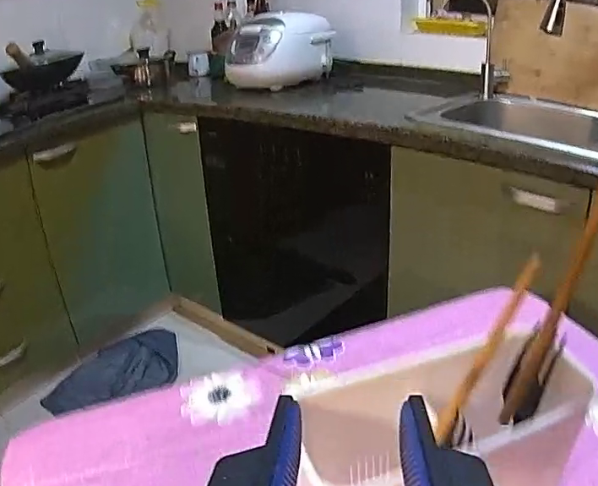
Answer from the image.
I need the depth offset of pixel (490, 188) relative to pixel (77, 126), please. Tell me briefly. -1.6 ft.
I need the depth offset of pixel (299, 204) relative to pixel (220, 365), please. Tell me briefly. -1.2 ft.
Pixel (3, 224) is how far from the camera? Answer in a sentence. It's about 4.2 ft away.
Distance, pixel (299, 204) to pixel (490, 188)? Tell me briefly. 1.6 ft or so.
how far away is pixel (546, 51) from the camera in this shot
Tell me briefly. About 3.9 ft.
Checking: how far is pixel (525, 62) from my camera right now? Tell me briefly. Around 4.0 ft.
